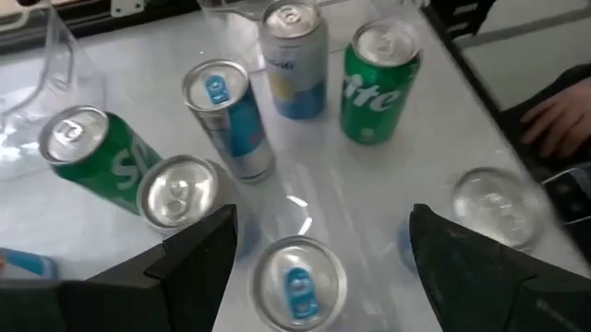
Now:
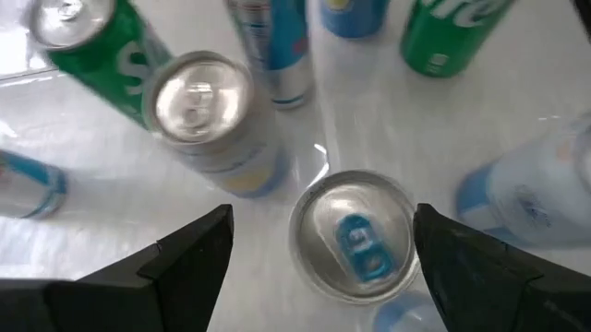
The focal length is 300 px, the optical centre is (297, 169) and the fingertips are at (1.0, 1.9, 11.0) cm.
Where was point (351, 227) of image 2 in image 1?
[293, 277]
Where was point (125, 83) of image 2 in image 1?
[117, 181]
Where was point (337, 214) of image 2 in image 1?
[285, 267]
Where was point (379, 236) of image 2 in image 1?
[313, 283]
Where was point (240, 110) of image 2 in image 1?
[212, 198]
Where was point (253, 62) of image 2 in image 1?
[220, 153]
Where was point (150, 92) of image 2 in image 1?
[141, 190]
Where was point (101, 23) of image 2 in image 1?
[99, 140]
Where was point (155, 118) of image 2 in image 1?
[147, 211]
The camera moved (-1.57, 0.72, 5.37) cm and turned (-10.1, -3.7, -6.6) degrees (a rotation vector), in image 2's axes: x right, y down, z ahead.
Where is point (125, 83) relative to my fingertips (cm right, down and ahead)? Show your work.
In image 1: (117, 181)
Lens distortion: small
With the camera's turn undone = (117, 181) rotated by (10.1, 3.7, 6.6) degrees = (143, 109)
Parallax in y = 109 - 83 = 26 px
Pixels from centre = 109 - 169 = -60 px
Depth = (focal length * move down - pixels from centre * move ahead) / parallax = (300 * 0.72 - (-60) * 5.37) / 26 = (216 - (-322.2)) / 26 = 538.2 / 26 = 20.7 cm
Right of the camera = (x - centre x) * depth / focal length = (125 - 297) * 20.7 / 300 = -11.9 cm
Down from the camera = (y - centre y) * depth / focal length = (83 - 169) * 20.7 / 300 = -5.9 cm
From the fingertips = (right, down, depth) - fingertips = (-11.9, -5.9, 20.7) - (1.0, 1.9, 11.0) = (-12.9, -7.8, 9.7) cm
Between the fingers? no
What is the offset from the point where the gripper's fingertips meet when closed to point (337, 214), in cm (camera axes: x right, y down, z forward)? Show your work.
In image 1: (285, 267)
Lens distortion: small
With the camera's turn undone = (285, 267) rotated by (10.1, 3.7, 6.6) degrees = (297, 210)
Parallax in x = 297 - 337 = -40 px
Pixels from centre = 297 - 297 = 0 px
Depth = (focal length * move right - pixels from centre * move ahead) / parallax = (300 * (-1.57) - 0 * 5.37) / (-40) = (-471 - 0) / (-40) = -471 / (-40) = 11.8 cm
Right of the camera = (x - centre x) * depth / focal length = (337 - 297) * 11.8 / 300 = 1.6 cm
Down from the camera = (y - centre y) * depth / focal length = (214 - 169) * 11.8 / 300 = 1.8 cm
From the fingertips = (right, down, depth) - fingertips = (1.6, 1.8, 11.8) - (1.0, 1.9, 11.0) = (0.6, -0.1, 0.8) cm
Between the fingers? maybe
